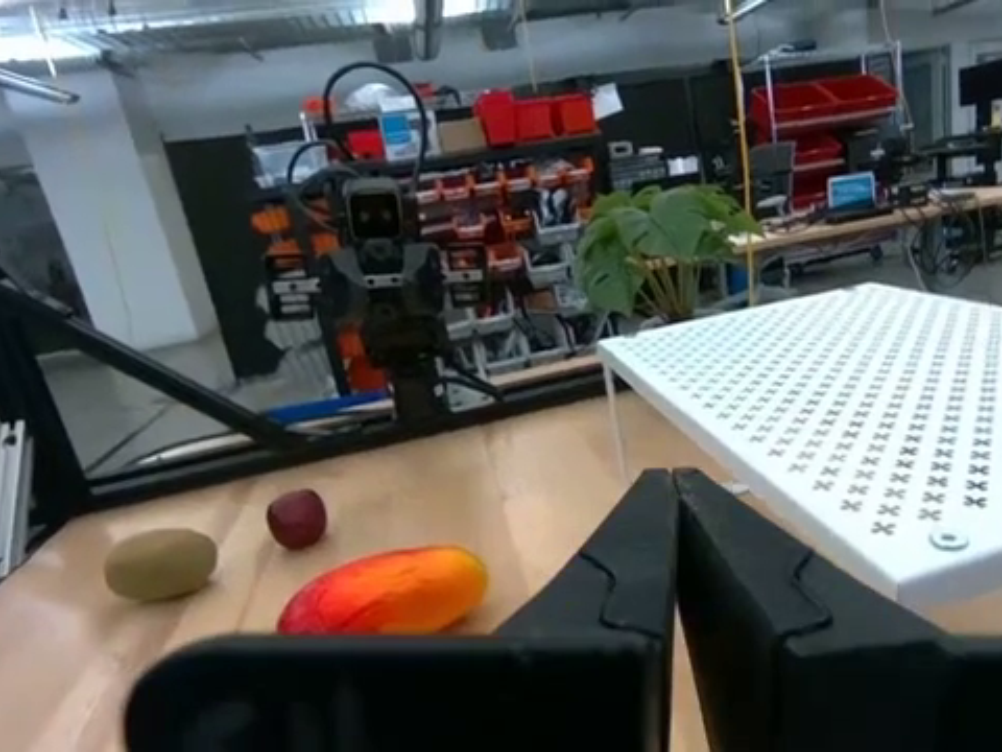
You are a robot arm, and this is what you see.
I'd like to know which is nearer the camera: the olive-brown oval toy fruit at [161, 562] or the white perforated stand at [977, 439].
the white perforated stand
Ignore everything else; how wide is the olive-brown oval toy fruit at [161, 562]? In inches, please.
1.9 inches
